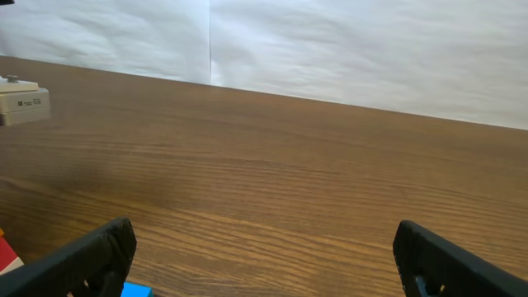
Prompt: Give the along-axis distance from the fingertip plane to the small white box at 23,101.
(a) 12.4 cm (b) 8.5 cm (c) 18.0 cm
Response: (a)

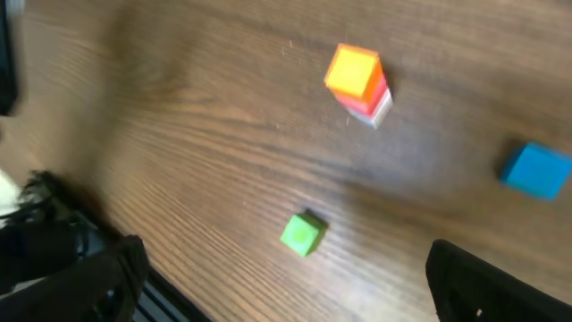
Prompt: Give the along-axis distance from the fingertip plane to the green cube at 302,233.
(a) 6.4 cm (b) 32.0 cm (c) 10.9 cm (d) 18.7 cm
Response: (c)

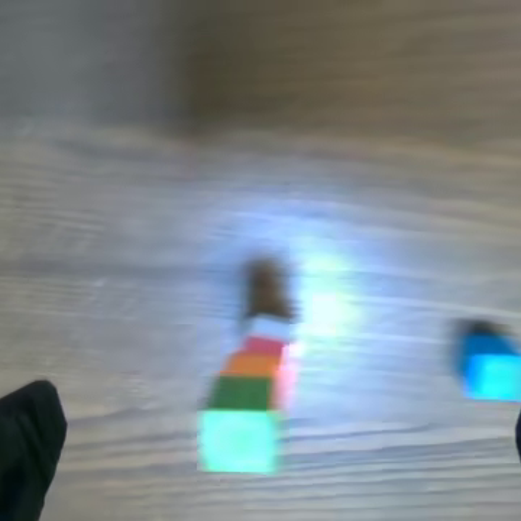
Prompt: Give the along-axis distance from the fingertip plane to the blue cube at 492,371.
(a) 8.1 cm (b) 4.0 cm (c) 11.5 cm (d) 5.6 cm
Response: (c)

